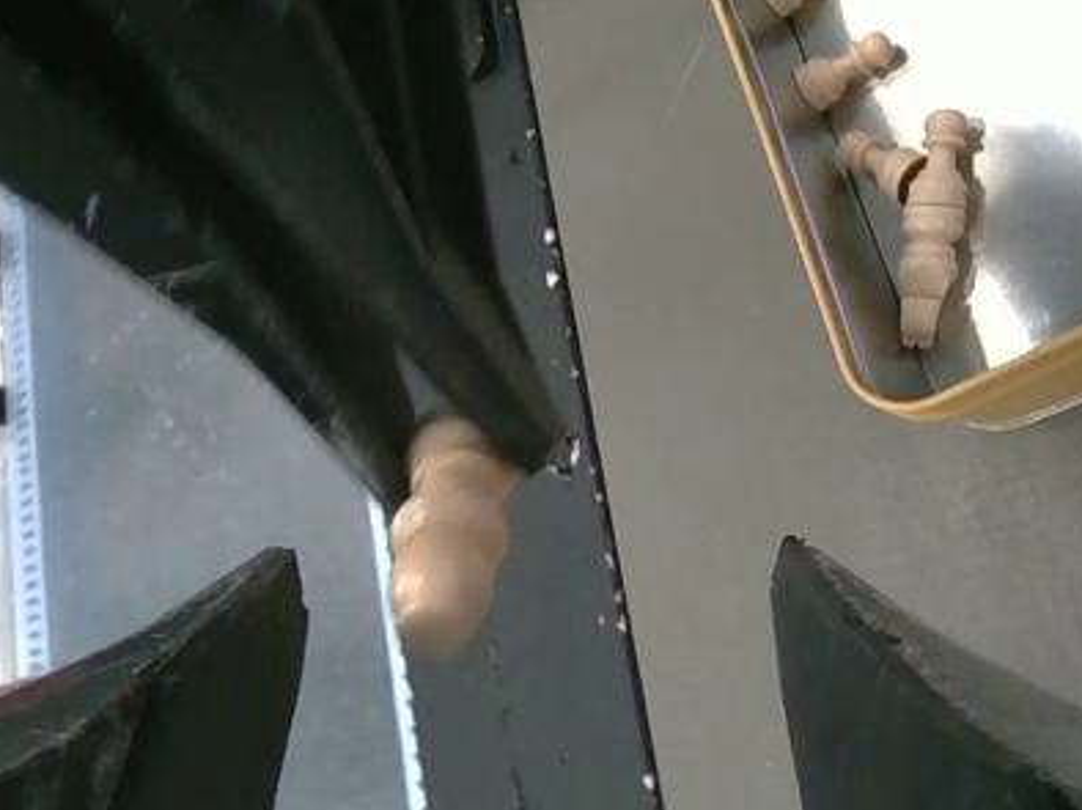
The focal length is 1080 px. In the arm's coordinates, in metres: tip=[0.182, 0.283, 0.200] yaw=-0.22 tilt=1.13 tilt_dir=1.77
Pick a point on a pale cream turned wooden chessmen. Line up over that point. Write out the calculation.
Pale cream turned wooden chessmen: pixel (449, 531)
Going straight down, the gripper lands at: (541, 569)
Error right in the image ~ 0.003 m
Error up in the image ~ 0.005 m
Image right, in the arm's axes = (cos(yaw), sin(yaw)) = (cos(-0.22), sin(-0.22)) = (0.976, -0.218)
Image up, in the arm's axes = (-sin(yaw), cos(yaw)) = (0.218, 0.976)
Move = error right * image right + error up * image up = 0.003 * (0.976, -0.218) + 0.005 * (0.218, 0.976) = (0.004, 0.004) m
Target = tip + move = (0.182, 0.283) + (0.004, 0.004) = (0.186, 0.287) m
Length of the move = sqrt(0.004**2 + 0.004**2) = 0.006 m
Lined up to begin with (within 0.02 m)? 0.006 < 0.02, so yes
